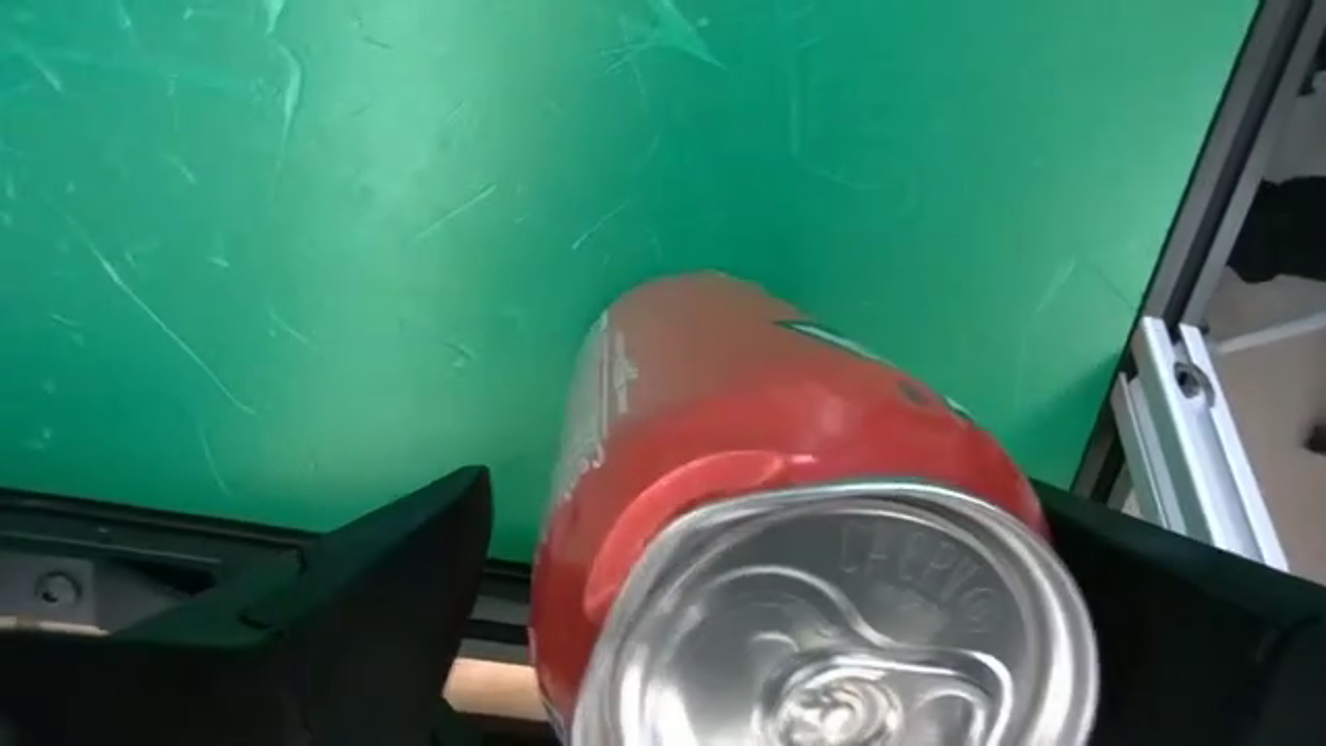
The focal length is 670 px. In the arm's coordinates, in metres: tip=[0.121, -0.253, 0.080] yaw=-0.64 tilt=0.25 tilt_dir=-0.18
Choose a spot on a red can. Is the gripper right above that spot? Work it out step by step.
Red can: at (767, 456)
Where the gripper would land: (732, 497)
Error right in the picture ≈ -0.011 m, ignoring height (the point only appears right of the landing spot because of the viewpoint)
Error up in the picture ≈ 0.023 m
Picture right, in the arm's axes = (cos(yaw), sin(yaw)) = (cos(-0.64), sin(-0.64)) = (0.802, -0.597)
Picture up, in the arm's axes = (-sin(yaw), cos(yaw)) = (0.597, 0.802)
Move = error right * picture right + error up * picture up = -0.011 * (0.802, -0.597) + 0.023 * (0.597, 0.802) = (0.005, 0.025) m
New position = tip + move = (0.121, -0.253) + (0.005, 0.025) = (0.126, -0.228) m
Distance to move = sqrt(0.005^2 + 0.025^2) = 0.025 m
Lined up (within 0.02 m)? 0.025 >= 0.02, so no
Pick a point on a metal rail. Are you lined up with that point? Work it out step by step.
Metal rail: at (1171, 415)
Where the gripper would land: (732, 497)
Error right in the picture ≈ 0.128 m
Error up in the picture ≈ -0.004 m
Picture right, in the arm's axes = (cos(yaw), sin(yaw)) = (cos(-0.64), sin(-0.64)) = (0.802, -0.597)
Picture up, in the arm's axes = (-sin(yaw), cos(yaw)) = (0.597, 0.802)
Move = error right * picture right + error up * picture up = 0.128 * (0.802, -0.597) + (-0.004) * (0.597, 0.802) = (0.100, -0.080) m
New position = tip + move = (0.121, -0.253) + (0.100, -0.080) = (0.221, -0.333) m
Distance to move = sqrt(0.100^2 + (-0.080)^2) = 0.128 m
Lined up (within 0.02 m)? 0.128 >= 0.02, so no
